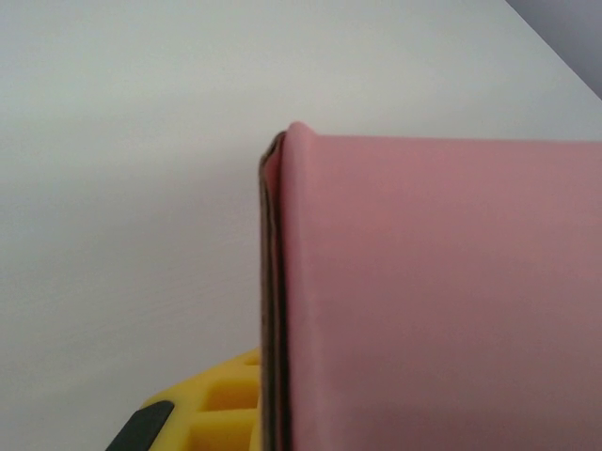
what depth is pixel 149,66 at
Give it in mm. 310 mm, roughly.
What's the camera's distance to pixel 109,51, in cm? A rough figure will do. 31 cm from the camera.
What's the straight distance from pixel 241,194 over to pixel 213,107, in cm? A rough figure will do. 9 cm or so.
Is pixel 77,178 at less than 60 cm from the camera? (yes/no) yes
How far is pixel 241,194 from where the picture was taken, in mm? Approximately 278 mm.
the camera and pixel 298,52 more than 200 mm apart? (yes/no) yes
